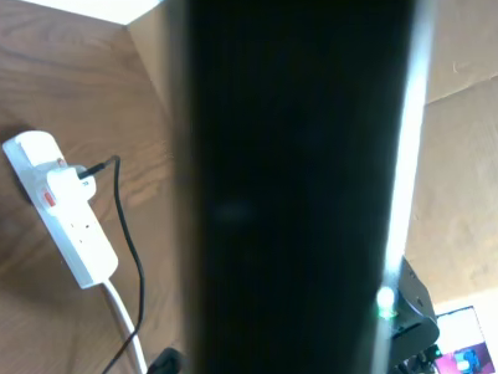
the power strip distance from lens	46.7 cm
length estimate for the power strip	20.5 cm
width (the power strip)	6.9 cm
